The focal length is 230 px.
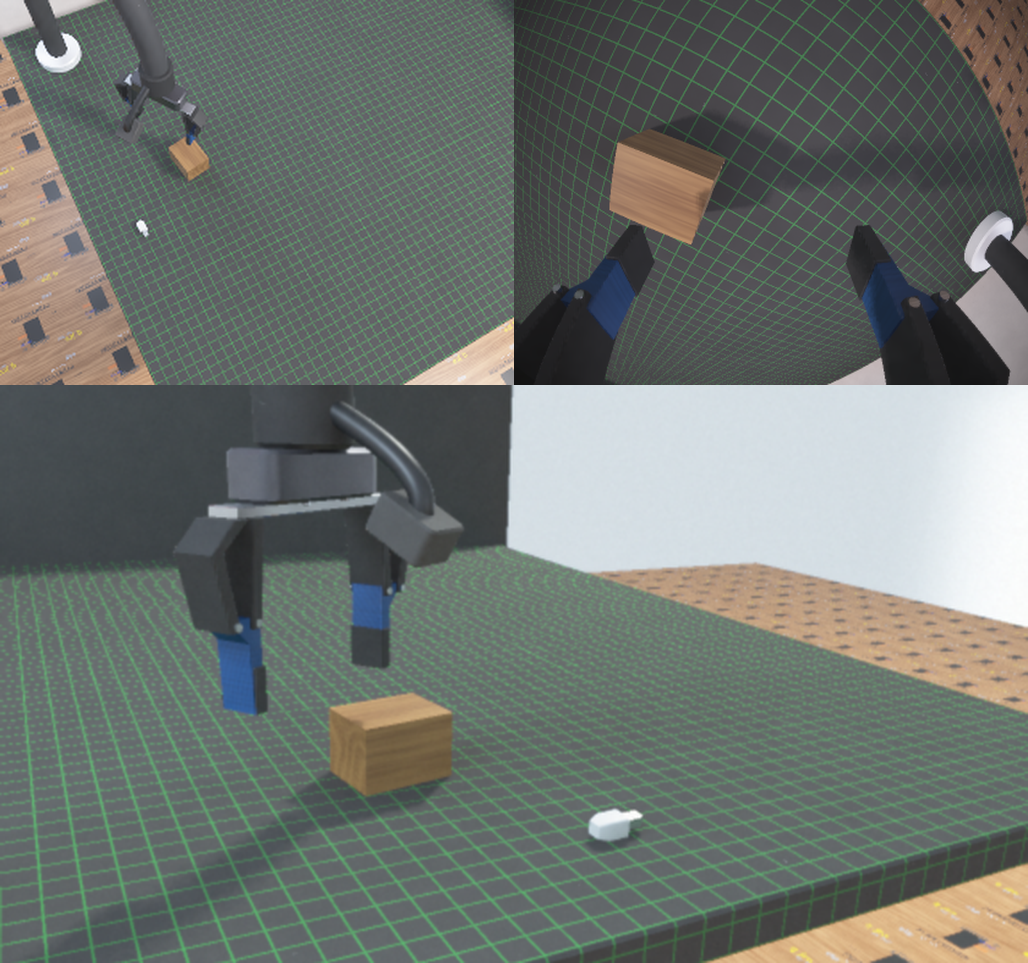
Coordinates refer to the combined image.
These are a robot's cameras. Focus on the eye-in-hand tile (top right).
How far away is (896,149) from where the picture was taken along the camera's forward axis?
0.168 m

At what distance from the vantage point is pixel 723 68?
14.0cm

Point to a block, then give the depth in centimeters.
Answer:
(664, 184), 12.7 centimeters

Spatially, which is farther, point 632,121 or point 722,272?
point 722,272

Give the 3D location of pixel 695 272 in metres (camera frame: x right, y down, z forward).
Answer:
(-0.076, 0.080, 0.215)

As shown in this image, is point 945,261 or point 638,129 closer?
point 638,129

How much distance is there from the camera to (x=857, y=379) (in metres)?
0.383

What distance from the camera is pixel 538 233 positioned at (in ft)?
0.628

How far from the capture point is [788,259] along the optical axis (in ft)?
0.690

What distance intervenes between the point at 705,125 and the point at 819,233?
131 millimetres

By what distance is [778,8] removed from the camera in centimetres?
12.3

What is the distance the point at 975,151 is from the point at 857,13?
0.562ft

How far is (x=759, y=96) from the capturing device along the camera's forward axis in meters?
0.150

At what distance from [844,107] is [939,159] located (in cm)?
10.6

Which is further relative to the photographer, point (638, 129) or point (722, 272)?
point (722, 272)

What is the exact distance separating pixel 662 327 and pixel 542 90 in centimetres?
32.7

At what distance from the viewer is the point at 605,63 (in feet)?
0.421

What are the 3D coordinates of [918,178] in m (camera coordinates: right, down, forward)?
(0.132, -0.015, 0.179)
